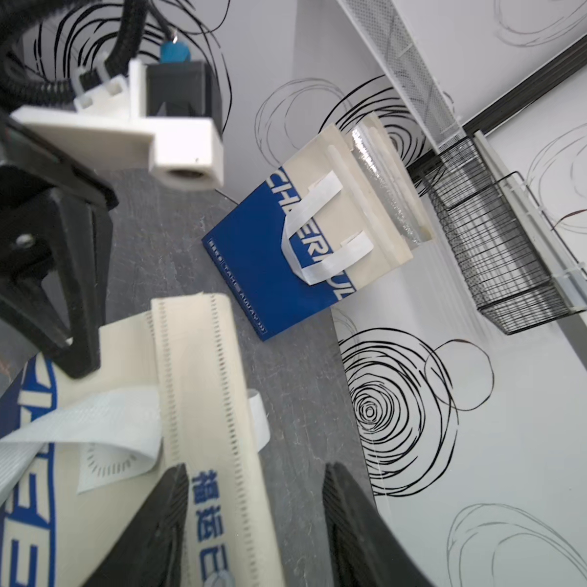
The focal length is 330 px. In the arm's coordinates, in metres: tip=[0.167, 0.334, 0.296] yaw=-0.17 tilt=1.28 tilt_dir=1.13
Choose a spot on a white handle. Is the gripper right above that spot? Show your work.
White handle: at (355, 247)
Going straight down, the gripper lands at: (12, 548)
Error right in the image ≈ 0.218 m
Error up in the image ≈ 0.301 m
Image right, in the arm's axes = (cos(yaw), sin(yaw)) = (cos(-0.17), sin(-0.17)) = (0.986, -0.169)
Image up, in the arm's axes = (-sin(yaw), cos(yaw)) = (0.169, 0.986)
Move = error right × image right + error up × image up = 0.218 × (0.986, -0.169) + 0.301 × (0.169, 0.986) = (0.266, 0.260) m
Goal = tip + move = (0.167, 0.334) + (0.266, 0.260) = (0.433, 0.594) m
Distance to move = √(0.266² + 0.260²) = 0.372 m
Lined up (within 0.02 m)? 0.372 ≥ 0.02, so no
